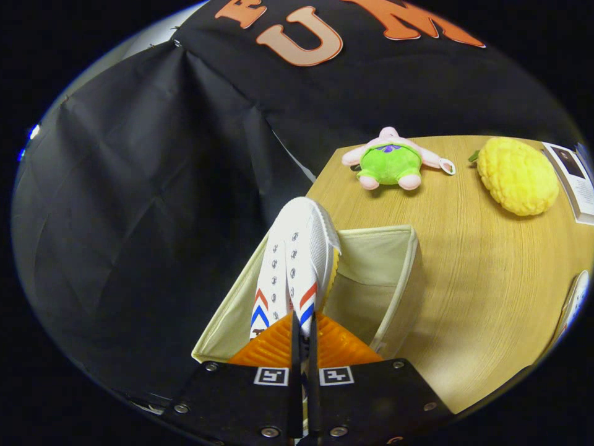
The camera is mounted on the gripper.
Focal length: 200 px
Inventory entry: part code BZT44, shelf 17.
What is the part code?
The part code is BZT44.
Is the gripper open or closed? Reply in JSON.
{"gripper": "closed"}
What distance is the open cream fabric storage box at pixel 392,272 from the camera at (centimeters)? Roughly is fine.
I'd estimate 23 cm.
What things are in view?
There is a white shoe with red and blue stripes, a cream fabric box, a pink and green plush toy, a yellow plush toy and a wooden table.
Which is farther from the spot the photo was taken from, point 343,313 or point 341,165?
Farther: point 341,165
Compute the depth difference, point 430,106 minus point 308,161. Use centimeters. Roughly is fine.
Just about -55 cm.
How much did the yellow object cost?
Can't tell from a photo.
